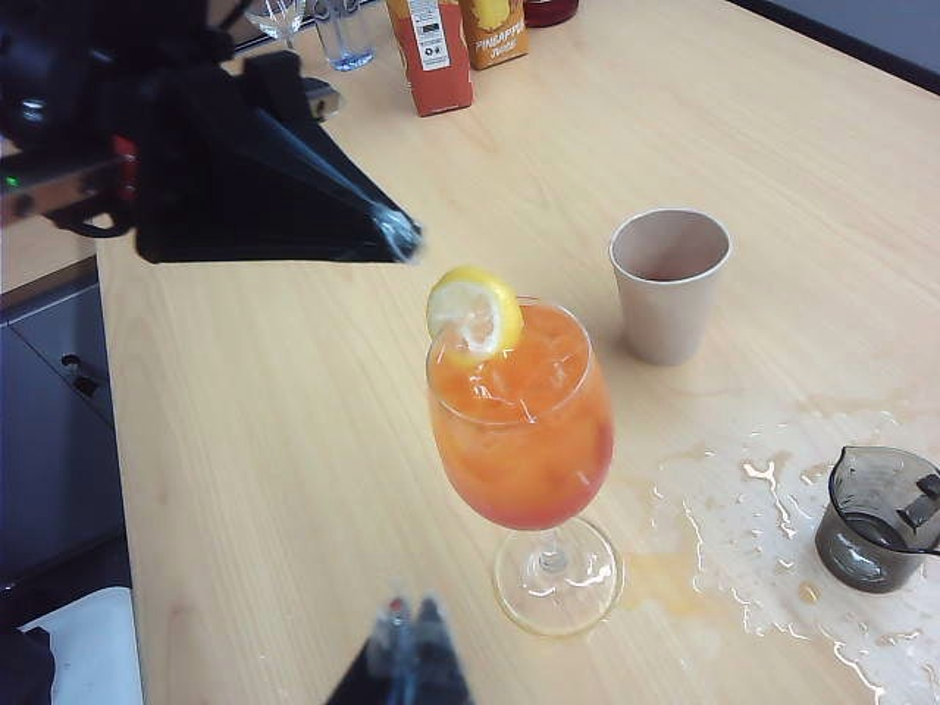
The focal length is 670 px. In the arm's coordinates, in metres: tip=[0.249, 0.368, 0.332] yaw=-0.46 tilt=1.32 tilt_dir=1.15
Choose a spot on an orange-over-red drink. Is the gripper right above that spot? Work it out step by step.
Orange-over-red drink: at (520, 417)
Going straight down, the gripper lands: below the image
Gap right in the image ≈ 0.008 m
Gap up in the image ≈ 0.110 m
Image right, in the arm's axes = (cos(yaw), sin(yaw)) = (cos(-0.46), sin(-0.46)) = (0.896, -0.444)
Image up, in the arm's axes = (-sin(yaw), cos(yaw)) = (0.444, 0.896)
Move = gap right * image right + gap up * image up = 0.008 * (0.896, -0.444) + 0.110 * (0.444, 0.896) = (0.056, 0.095) m
New position = tip + move = (0.249, 0.368) + (0.056, 0.095) = (0.305, 0.463) m
Distance to move = sqrt(0.056^2 + 0.095^2) = 0.110 m
Lined up (within 0.02 m)? 0.110 >= 0.02, so no
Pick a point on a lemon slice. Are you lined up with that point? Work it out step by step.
Lemon slice: at (472, 301)
Going straight down, the gripper lands: below the image
Gap right in the image ≈ -0.010 m
Gap up in the image ≈ 0.162 m
Image right, in the arm's axes = (cos(yaw), sin(yaw)) = (cos(-0.46), sin(-0.46)) = (0.896, -0.444)
Image up, in the arm's axes = (-sin(yaw), cos(yaw)) = (0.444, 0.896)
Move = gap right * image right + gap up * image up = -0.010 * (0.896, -0.444) + 0.162 * (0.444, 0.896) = (0.063, 0.150) m
New position = tip + move = (0.249, 0.368) + (0.063, 0.150) = (0.312, 0.518) m
Distance to move = sqrt(0.063^2 + 0.150^2) = 0.163 m
Lined up (within 0.02 m)? 0.163 >= 0.02, so no
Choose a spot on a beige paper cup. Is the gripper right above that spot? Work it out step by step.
Beige paper cup: at (670, 253)
Going straight down, the gripper lands: below the image
Gap right in the image ≈ 0.107 m
Gap up in the image ≈ 0.343 m
Image right, in the arm's axes = (cos(yaw), sin(yaw)) = (cos(-0.46), sin(-0.46)) = (0.896, -0.444)
Image up, in the arm's axes = (-sin(yaw), cos(yaw)) = (0.444, 0.896)
Move = gap right * image right + gap up * image up = 0.107 * (0.896, -0.444) + 0.343 * (0.444, 0.896) = (0.248, 0.260) m
New position = tip + move = (0.249, 0.368) + (0.248, 0.260) = (0.497, 0.628) m
Distance to move = sqrt(0.248^2 + 0.260^2) = 0.359 m
Lined up (within 0.02 m)? 0.359 >= 0.02, so no
